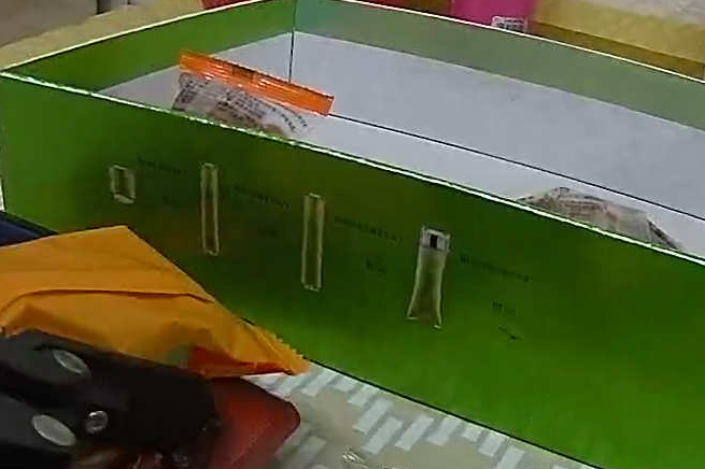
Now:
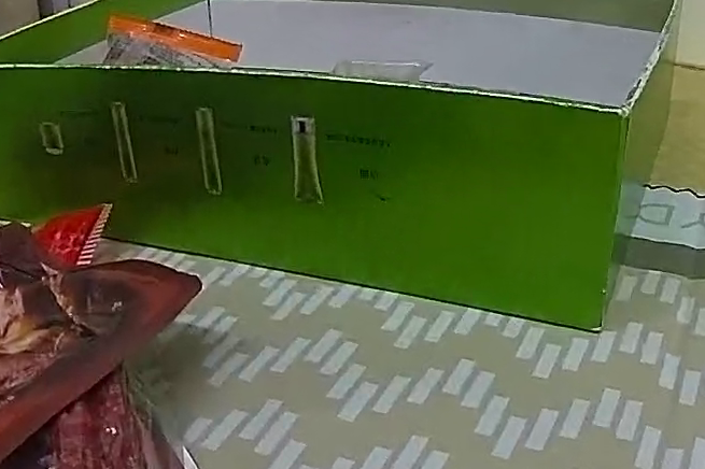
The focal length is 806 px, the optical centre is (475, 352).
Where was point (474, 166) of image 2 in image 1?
[626, 323]
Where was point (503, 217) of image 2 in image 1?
[645, 382]
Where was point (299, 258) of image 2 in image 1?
[397, 375]
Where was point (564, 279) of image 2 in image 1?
[698, 453]
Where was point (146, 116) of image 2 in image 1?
[242, 188]
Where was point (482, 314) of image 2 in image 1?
out of view
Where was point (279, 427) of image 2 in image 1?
out of view
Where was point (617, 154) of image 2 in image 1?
out of view
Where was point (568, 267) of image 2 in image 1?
out of view
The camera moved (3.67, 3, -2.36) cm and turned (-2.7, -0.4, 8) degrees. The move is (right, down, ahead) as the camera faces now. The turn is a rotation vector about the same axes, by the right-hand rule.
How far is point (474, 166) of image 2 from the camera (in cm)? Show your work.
Same point in image 1: (626, 323)
Lens distortion: small
Without the rotation = (626, 323) rotated by (2.7, 0.4, -8) degrees = (624, 264)
Disparity in x = 624 - 474 = 150 px
Pixels from centre = 624 - 475 = 149 px
Depth = (focal length * move right - pixels from centre * move ahead) / disparity = (806 * 3.67 - 149 * (-2.36)) / 150 = (2958.02 - (-351.64)) / 150 = 3309.66 / 150 = 22.1 cm
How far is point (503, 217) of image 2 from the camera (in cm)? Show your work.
Same point in image 1: (645, 382)
Lens distortion: small
Without the rotation = (645, 382) rotated by (2.7, 0.4, -8) degrees = (651, 320)
Disparity in x = 651 - 503 = 148 px
Pixels from centre = 651 - 475 = 176 px
Depth = (focal length * move right - pixels from centre * move ahead) / disparity = (806 * 3.67 - 176 * (-2.36)) / 148 = (2958.02 - (-415.36)) / 148 = 3373.38 / 148 = 22.8 cm
